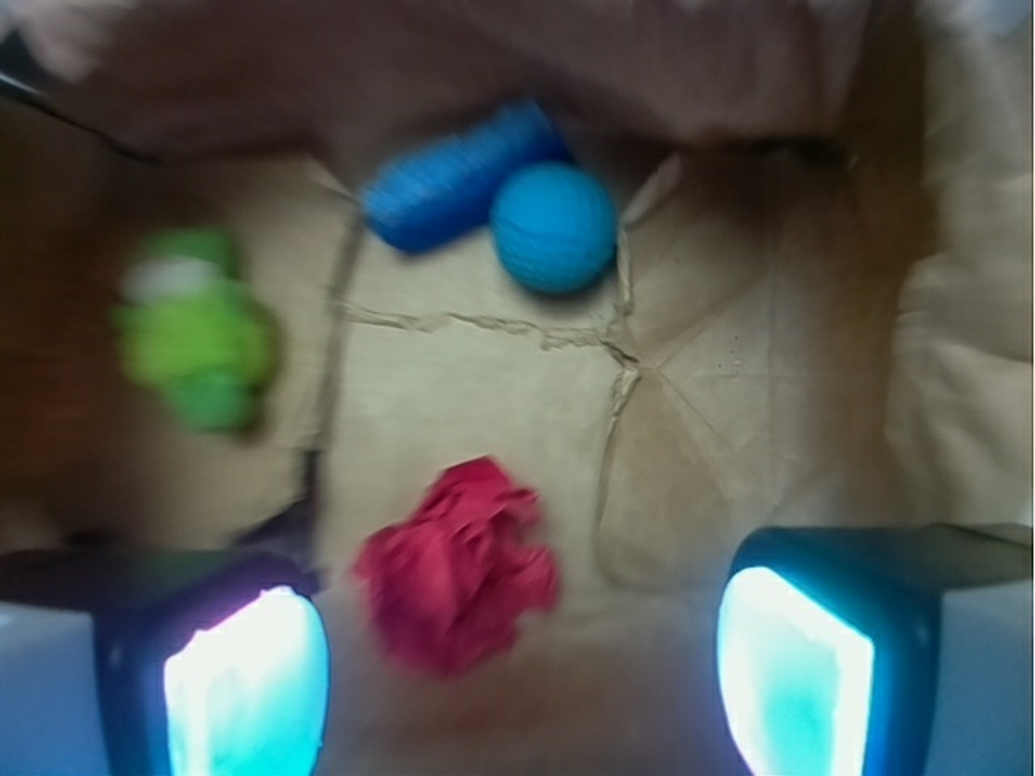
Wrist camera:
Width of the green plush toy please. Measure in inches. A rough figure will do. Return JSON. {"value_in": 2}
